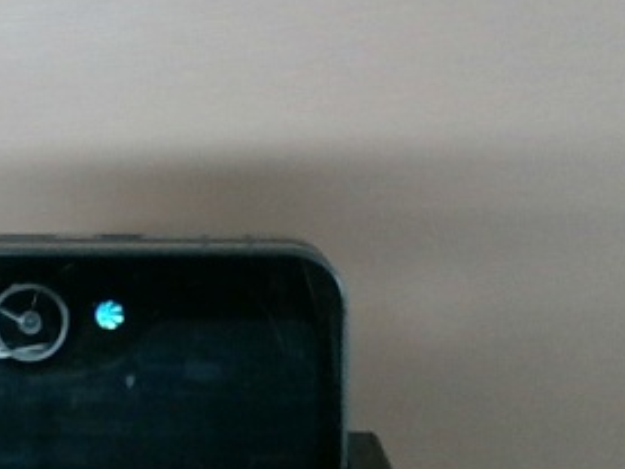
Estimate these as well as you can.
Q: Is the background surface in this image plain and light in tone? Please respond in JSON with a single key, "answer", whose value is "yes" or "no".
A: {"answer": "yes"}
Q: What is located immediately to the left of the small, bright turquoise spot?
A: A circular, lens-like ring
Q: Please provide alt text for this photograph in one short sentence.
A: A dark, glossy device resembling a phone, with a rounded corner, appears against a plain beige-grey surface.
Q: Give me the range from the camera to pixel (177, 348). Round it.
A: 13 cm
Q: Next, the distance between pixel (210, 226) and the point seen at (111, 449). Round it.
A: 10 cm
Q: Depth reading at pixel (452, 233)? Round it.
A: 24 cm
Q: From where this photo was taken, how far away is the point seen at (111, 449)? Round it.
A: 13 cm
